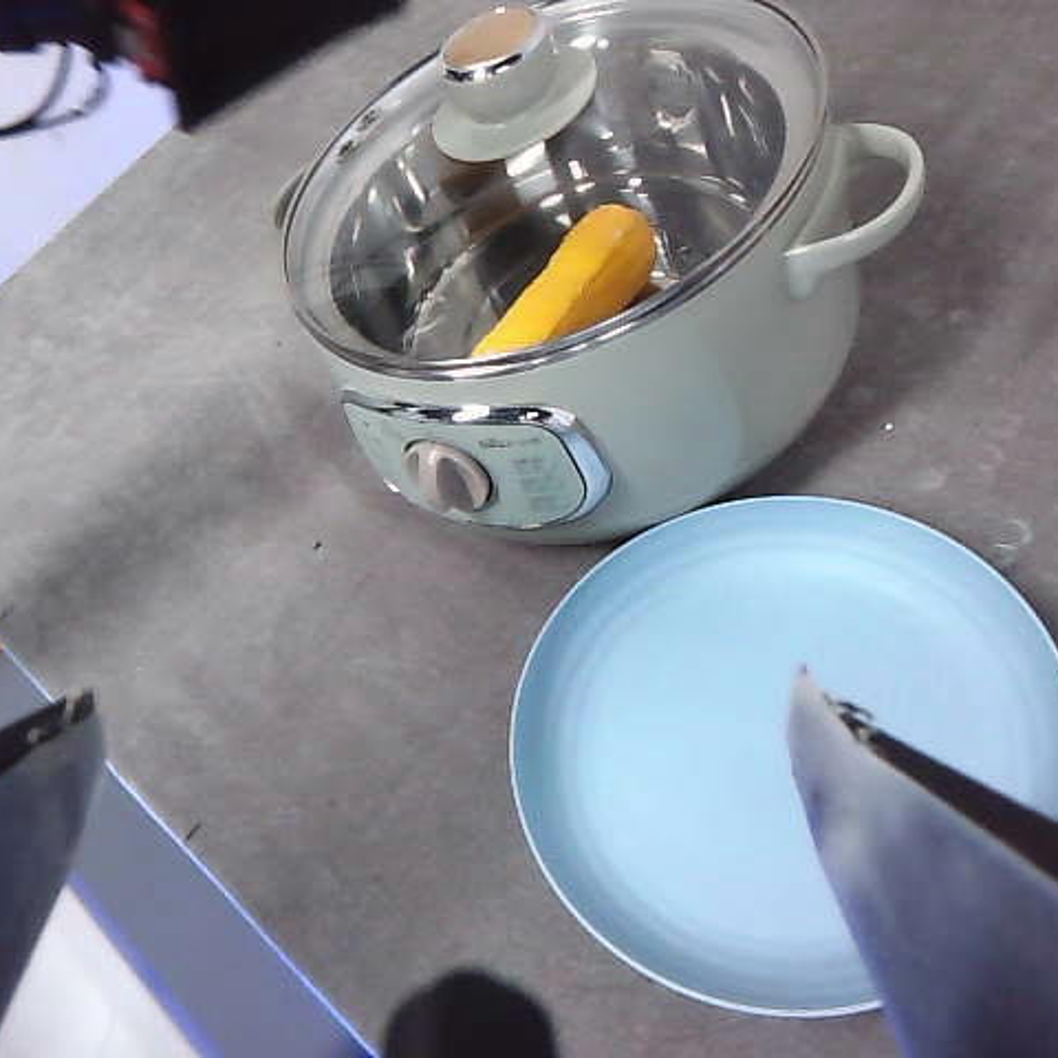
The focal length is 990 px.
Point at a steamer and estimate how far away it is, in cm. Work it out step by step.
Pixel: (657, 419)
Edges: (375, 468), (819, 42)
Span in pixels = √((819 - 375)² + (468 - 42)²) = 615 px
Actual span ≈ 24.9 cm
Distance = focal length × actual span / span in pixels = 990 × 24.9 / 615 = 40.1 cm
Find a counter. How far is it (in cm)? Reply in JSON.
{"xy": [239, 596], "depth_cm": 54.1}
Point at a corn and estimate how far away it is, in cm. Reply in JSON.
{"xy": [571, 281], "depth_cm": 46.0}
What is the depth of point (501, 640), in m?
0.464
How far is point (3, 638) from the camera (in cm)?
58.7
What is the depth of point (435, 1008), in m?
0.380
